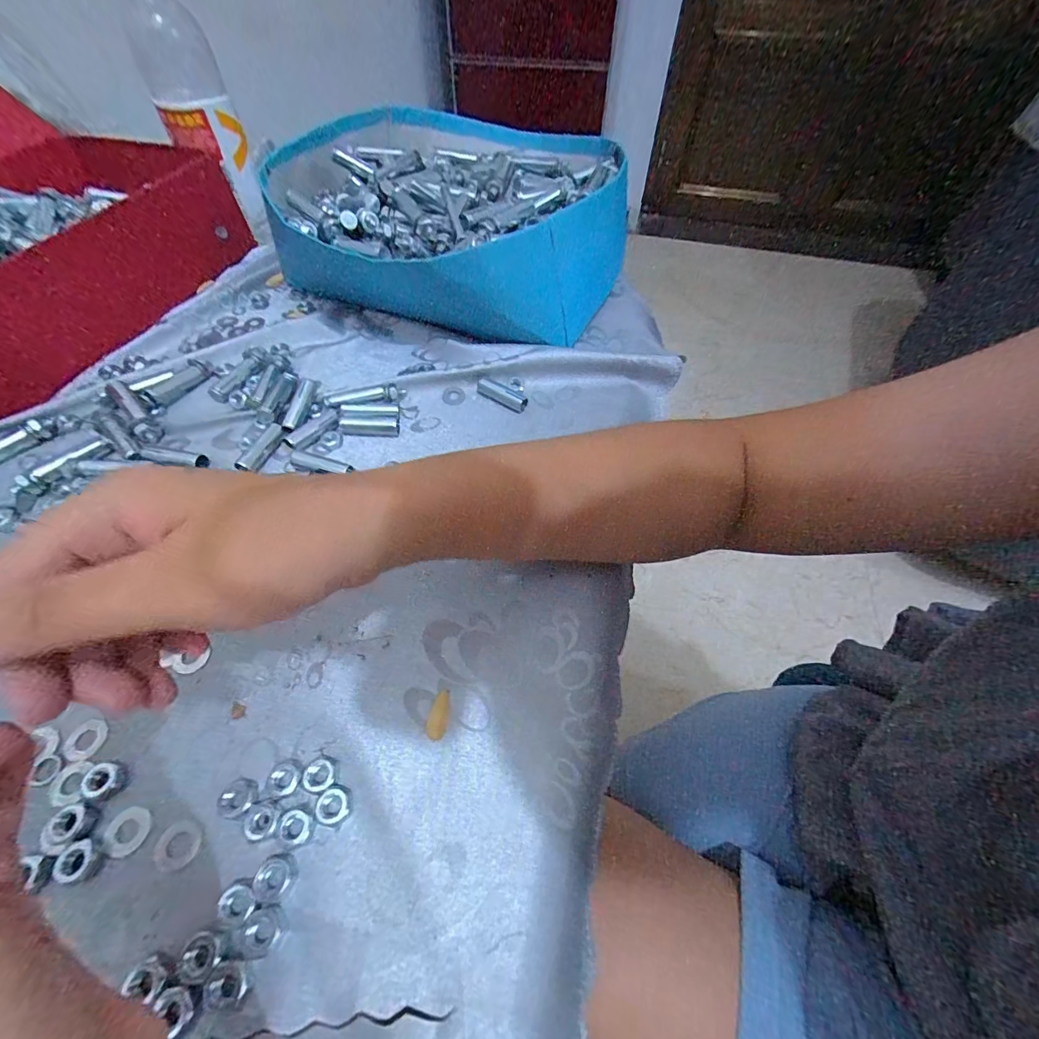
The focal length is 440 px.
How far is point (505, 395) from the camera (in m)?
0.32
